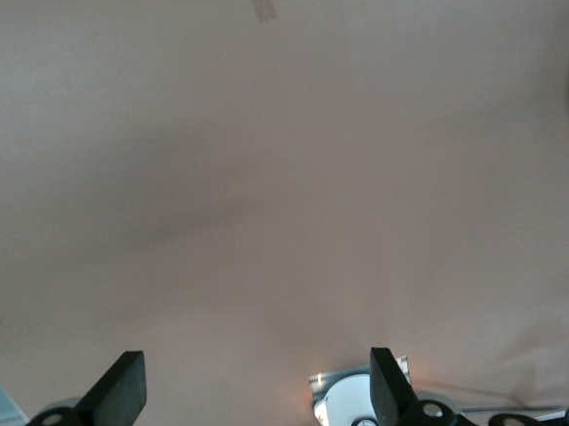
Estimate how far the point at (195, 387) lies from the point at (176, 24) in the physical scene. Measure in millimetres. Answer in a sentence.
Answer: The real-world distance between the point at (176, 24) and the point at (195, 387) is approximately 643 mm.
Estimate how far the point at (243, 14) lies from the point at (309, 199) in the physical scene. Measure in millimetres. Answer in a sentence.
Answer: The real-world distance between the point at (309, 199) and the point at (243, 14) is approximately 271 mm.
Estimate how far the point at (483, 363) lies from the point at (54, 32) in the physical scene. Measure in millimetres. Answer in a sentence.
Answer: The real-world distance between the point at (54, 32) and the point at (483, 363) is approximately 900 mm.
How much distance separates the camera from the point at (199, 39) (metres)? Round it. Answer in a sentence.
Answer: The point at (199, 39) appears at a camera distance of 0.49 m.
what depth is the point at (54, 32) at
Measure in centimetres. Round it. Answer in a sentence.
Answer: The distance from the camera to the point at (54, 32) is 48 cm.
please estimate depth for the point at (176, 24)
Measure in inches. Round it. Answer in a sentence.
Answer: Looking through the camera, the point at (176, 24) is about 19 in away.
